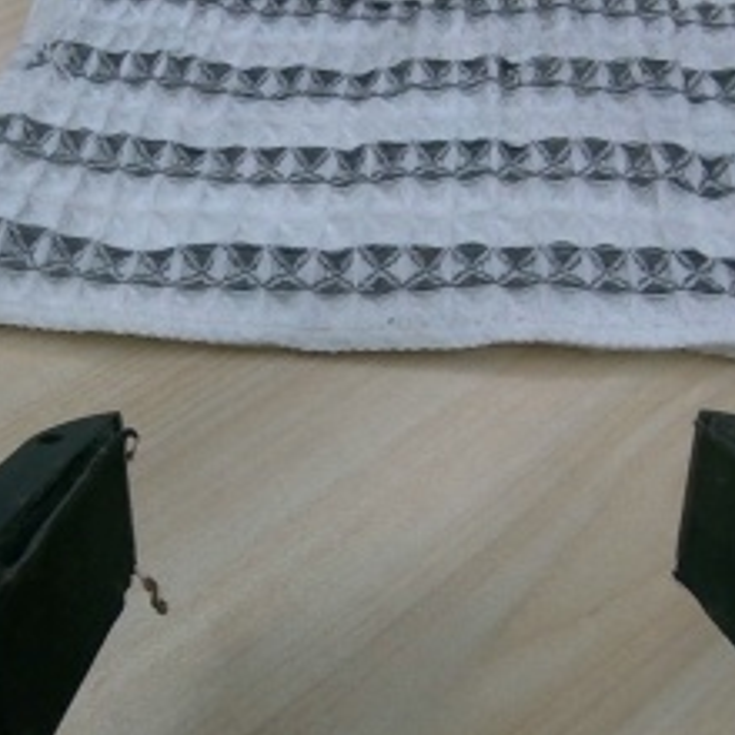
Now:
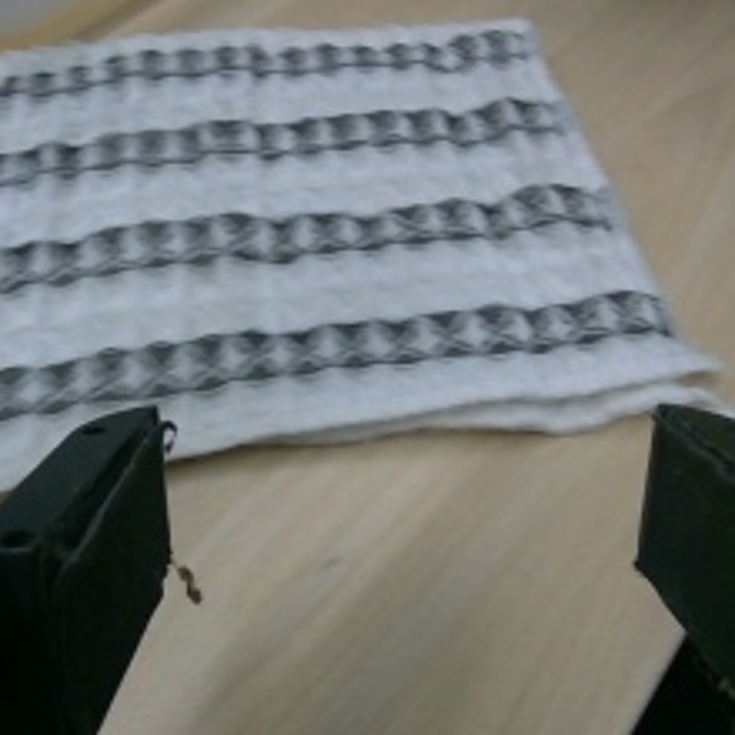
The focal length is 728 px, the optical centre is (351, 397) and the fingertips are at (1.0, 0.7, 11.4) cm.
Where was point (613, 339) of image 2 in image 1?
out of view
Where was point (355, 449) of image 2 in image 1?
out of view
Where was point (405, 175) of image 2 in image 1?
out of view
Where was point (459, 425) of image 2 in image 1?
out of view
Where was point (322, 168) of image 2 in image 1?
out of view
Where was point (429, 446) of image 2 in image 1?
out of view
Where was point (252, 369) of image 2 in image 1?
[695, 283]
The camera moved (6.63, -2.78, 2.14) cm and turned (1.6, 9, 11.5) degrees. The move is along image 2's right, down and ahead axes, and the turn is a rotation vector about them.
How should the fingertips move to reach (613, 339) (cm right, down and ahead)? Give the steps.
Same point in image 1: out of view, so can't triangulate
Estimated depth ≈ 15.8 cm
Right of the camera = (x − centre x) × depth ÷ focal length = (613 − 351) × 15.8 ÷ 728 = 5.7 cm
Down from the camera = (y − centre y) × depth ÷ focal length = (339 − 397) × 15.8 ÷ 728 = -1.3 cm
Offset = (right, down, depth) − fingertips = (5.7, -1.3, 15.8) − (1.0, 0.7, 11.4) = (4.7, -2.0, 4.4) cm
Between the fingers? no
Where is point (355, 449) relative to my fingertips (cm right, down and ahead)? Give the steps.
Same point in image 1: out of view, so can't triangulate
Estimated depth ≈ 14.8 cm
Right of the camera = (x − centre x) × depth ÷ focal length = (355 − 351) × 14.8 ÷ 728 = 0.1 cm
Down from the camera = (y − centre y) × depth ÷ focal length = (449 − 397) × 14.8 ÷ 728 = 1.1 cm
Offset = (right, down, depth) − fingertips = (0.1, 1.1, 14.8) − (1.0, 0.7, 11.4) = (-0.9, 0.4, 3.4) cm
Between the fingers? no
